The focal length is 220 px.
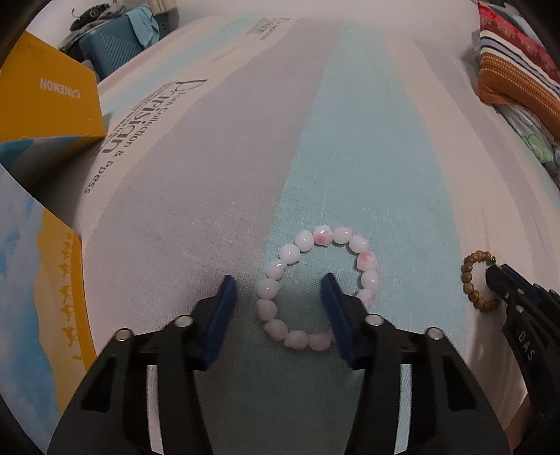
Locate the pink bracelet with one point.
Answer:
(317, 287)

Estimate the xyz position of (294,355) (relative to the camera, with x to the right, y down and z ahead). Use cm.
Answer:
(0.8, 6.5, 9.8)

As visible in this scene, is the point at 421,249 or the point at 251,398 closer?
the point at 251,398

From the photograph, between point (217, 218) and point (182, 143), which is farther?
point (182, 143)

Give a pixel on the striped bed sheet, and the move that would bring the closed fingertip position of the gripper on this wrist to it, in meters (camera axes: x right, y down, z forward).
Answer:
(368, 140), offset (0.086, -0.121, 0.051)

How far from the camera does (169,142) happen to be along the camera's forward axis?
187 millimetres

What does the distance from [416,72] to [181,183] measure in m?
0.552

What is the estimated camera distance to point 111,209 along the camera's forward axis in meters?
0.146

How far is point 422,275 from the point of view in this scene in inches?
4.52

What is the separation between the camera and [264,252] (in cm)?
12.7

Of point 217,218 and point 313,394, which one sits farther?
point 217,218

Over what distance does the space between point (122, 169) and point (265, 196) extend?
0.516 ft

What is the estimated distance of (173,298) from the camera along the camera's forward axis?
113 millimetres

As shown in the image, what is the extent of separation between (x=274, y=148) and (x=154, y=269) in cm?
13.3

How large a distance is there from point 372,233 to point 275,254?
0.064 meters

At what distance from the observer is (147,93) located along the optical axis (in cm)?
27.5

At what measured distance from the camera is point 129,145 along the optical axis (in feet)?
0.636

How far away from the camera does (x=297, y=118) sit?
19.9 centimetres

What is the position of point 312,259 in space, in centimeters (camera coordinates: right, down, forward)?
(2.0, 1.7, 12.3)

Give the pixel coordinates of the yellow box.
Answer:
(49, 105)
